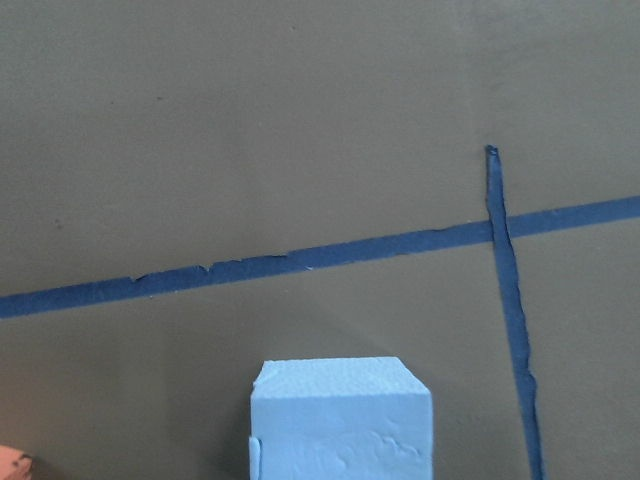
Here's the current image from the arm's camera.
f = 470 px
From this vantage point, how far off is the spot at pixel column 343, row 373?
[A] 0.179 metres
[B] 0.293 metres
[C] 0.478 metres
[A]
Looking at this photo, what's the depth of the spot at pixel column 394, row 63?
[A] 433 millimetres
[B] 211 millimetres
[B]
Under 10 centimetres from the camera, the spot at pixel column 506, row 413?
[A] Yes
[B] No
[B]
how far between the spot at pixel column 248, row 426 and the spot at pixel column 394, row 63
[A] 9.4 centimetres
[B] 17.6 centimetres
[B]
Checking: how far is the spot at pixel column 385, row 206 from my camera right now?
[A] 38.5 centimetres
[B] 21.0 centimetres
[B]
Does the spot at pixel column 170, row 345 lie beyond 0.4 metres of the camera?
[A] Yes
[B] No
[B]
